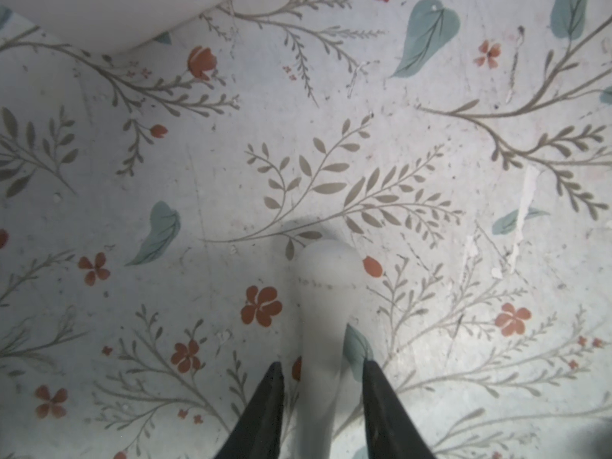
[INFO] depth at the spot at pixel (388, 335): 105 mm
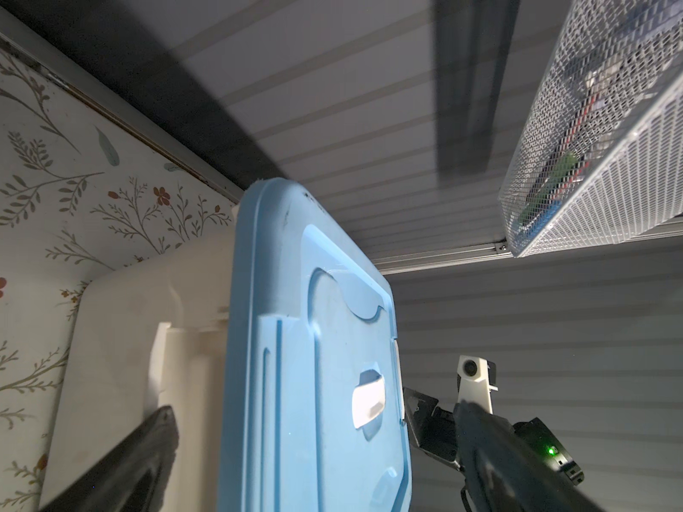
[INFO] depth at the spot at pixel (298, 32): 232 mm
